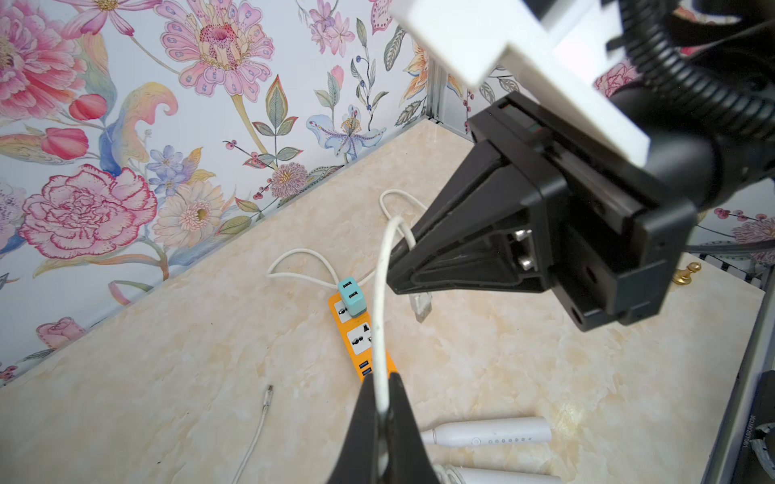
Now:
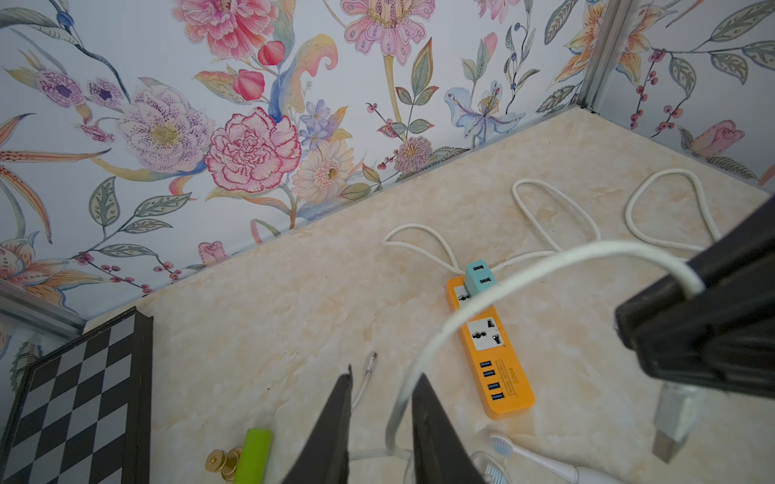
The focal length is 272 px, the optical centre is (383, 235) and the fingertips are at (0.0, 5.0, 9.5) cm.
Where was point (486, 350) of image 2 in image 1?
[364, 352]
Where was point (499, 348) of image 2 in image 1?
[373, 347]
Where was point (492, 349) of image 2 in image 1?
[368, 349]
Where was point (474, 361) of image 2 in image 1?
[355, 365]
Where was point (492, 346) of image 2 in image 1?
[367, 347]
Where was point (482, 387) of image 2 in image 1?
[363, 385]
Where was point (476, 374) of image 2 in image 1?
[358, 375]
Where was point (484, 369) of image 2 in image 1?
[363, 369]
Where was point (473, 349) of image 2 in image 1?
[353, 355]
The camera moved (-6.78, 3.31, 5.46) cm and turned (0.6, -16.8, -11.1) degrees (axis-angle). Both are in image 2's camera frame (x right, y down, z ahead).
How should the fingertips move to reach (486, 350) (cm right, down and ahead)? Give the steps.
In image 1: (364, 352)
Lens distortion: small
Corrected for the turn = (364, 352) rotated by (-0.6, 16.8, 11.1) degrees = (421, 359)
Disparity in x = 421 - 486 = -65 px
Pixels from centre = 421 - 383 = 38 px
Depth = (focal length * move right - pixels from centre * move ahead) / disparity = (272 * (-6.78) - 38 * 5.46) / (-65) = (-1844.16 - 207.48) / (-65) = -2051.64 / (-65) = 31.6 cm
Right of the camera: about 12.0 cm
Down from the camera: about 12.4 cm
From the fingertips = (right, down, depth) - fingertips = (12.0, 12.4, 31.6) - (0.0, 5.0, 9.5) = (12.0, 7.4, 22.1) cm
Is that point where the fingertips would close? no
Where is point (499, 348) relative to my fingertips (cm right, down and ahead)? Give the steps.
In image 1: (373, 347)
Lens distortion: small
Corrected for the turn = (373, 347) rotated by (-0.6, 16.8, 11.1) degrees = (431, 356)
Disparity in x = 431 - 499 = -68 px
Pixels from centre = 431 - 383 = 48 px
Depth = (focal length * move right - pixels from centre * move ahead) / disparity = (272 * (-6.78) - 48 * 5.46) / (-68) = (-1844.16 - 262.08) / (-68) = -2106.24 / (-68) = 31.0 cm
Right of the camera: about 13.2 cm
Down from the camera: about 12.0 cm
From the fingertips = (right, down, depth) - fingertips = (13.2, 12.0, 31.0) - (0.0, 5.0, 9.5) = (13.2, 7.0, 21.5) cm
Is that point where the fingertips would close? no
